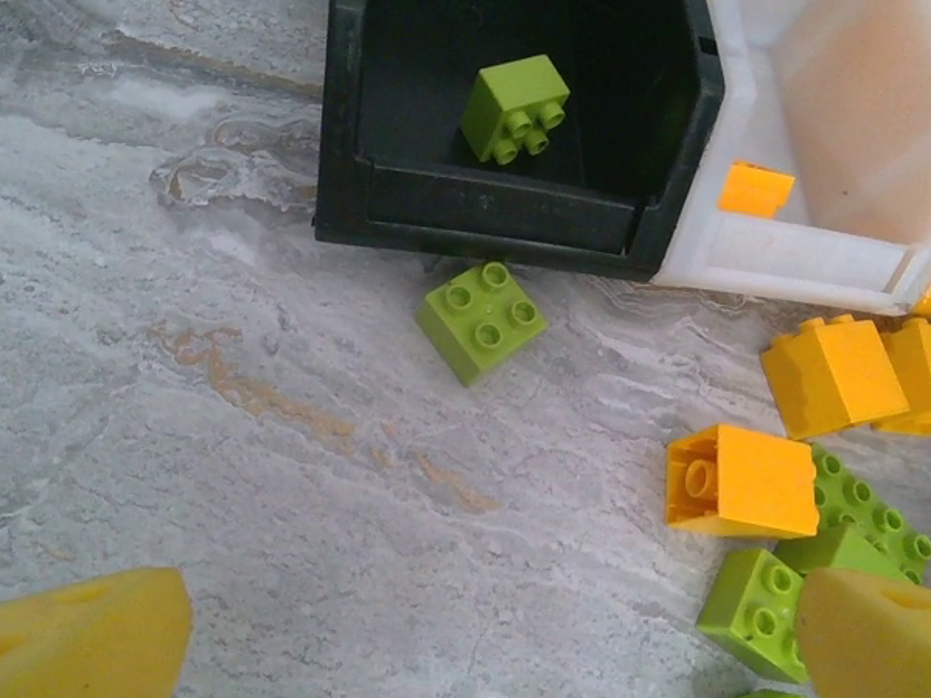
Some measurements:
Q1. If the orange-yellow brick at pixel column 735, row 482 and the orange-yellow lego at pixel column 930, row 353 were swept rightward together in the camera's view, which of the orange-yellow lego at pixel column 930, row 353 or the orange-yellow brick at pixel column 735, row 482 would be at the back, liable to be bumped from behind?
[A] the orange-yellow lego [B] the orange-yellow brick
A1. B

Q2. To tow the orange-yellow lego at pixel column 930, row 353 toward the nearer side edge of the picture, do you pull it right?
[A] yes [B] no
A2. A

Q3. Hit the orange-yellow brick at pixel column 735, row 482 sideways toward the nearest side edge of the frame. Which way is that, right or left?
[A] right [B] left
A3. A

